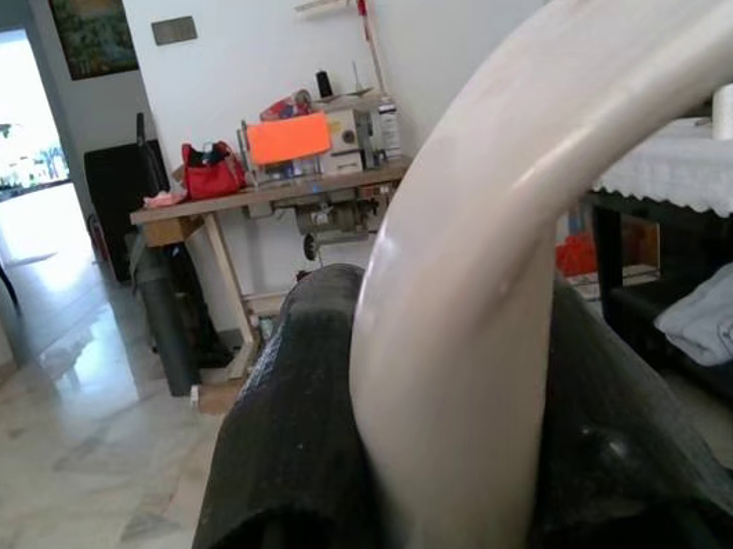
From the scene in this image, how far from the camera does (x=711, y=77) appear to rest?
6.9 cm

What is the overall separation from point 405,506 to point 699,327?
1015 millimetres

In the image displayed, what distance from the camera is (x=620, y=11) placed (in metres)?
0.07

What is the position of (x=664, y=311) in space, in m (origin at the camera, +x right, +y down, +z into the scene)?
(0.526, 0.065, 0.995)

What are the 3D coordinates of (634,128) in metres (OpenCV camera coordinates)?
(0.034, -0.019, 0.072)

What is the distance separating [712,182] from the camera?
975 millimetres

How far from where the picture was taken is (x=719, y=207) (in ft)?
3.17

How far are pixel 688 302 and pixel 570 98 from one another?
1.03 meters

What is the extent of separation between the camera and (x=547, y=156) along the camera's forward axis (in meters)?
0.07

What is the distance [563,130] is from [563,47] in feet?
0.04

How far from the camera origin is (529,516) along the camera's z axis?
2.72 inches

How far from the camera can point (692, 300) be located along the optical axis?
963 mm

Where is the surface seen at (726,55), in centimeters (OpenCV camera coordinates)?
(4.2, -2.6, 6.6)

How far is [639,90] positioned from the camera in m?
0.07

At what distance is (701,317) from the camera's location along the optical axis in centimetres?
93.1

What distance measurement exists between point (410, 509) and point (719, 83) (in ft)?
0.21
